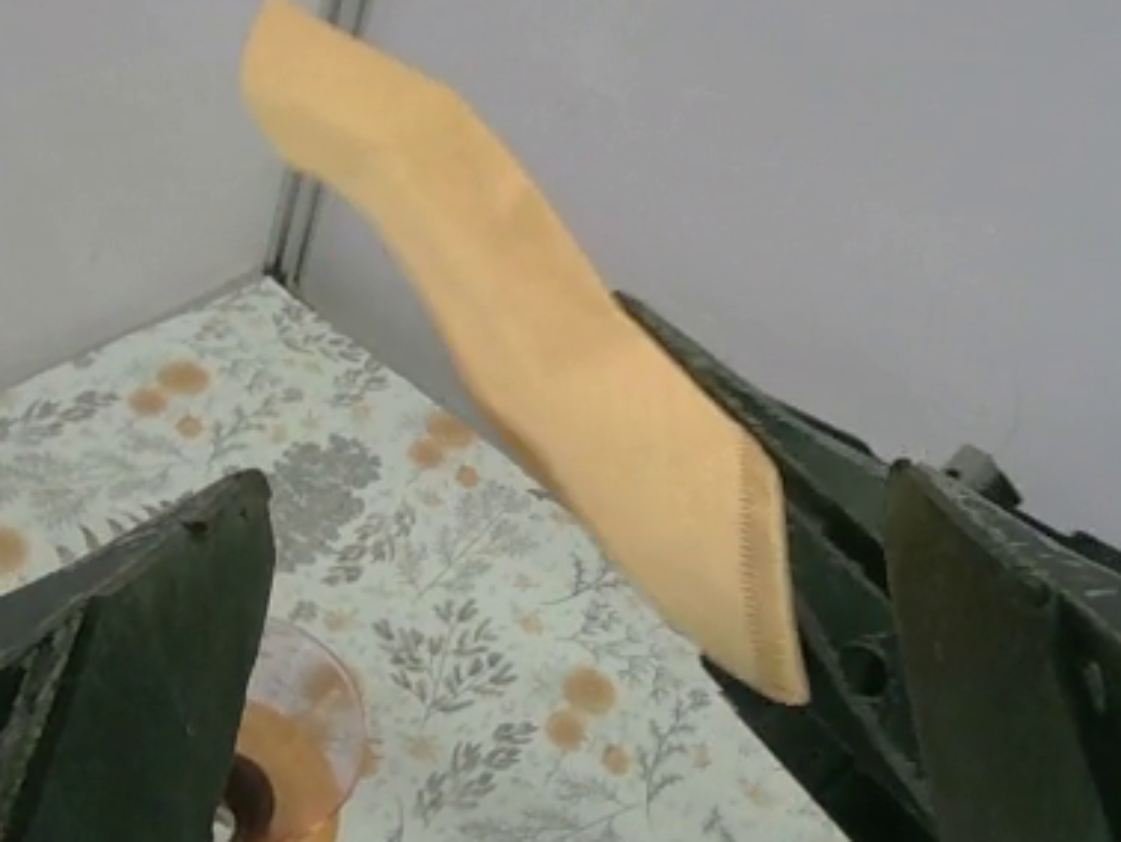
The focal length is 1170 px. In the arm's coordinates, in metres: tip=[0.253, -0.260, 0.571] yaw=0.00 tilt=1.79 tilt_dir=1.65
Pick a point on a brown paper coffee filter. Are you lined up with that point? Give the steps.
Brown paper coffee filter: at (576, 378)
Where the gripper would land if lowered straight down: below the image
Offset right in the image ~ 0.000 m
Offset up in the image ~ 0.026 m
Image right, in the arm's axes = (cos(yaw), sin(yaw)) = (cos(0.00), sin(0.00)) = (1.000, 0.000)
Image up, in the arm's axes = (-sin(yaw), cos(yaw)) = (0.000, 1.000)
Move = offset right * image right + offset up * image up = 0.000 * (1.000, 0.000) + 0.026 * (0.000, 1.000) = (0.000, 0.026) m
New position = tip + move = (0.253, -0.260) + (0.000, 0.026) = (0.253, -0.234) m
Distance to move = sqrt(0.000**2 + 0.026**2) = 0.026 m
Lined up (within 0.02 m)? 0.026 >= 0.02, so no
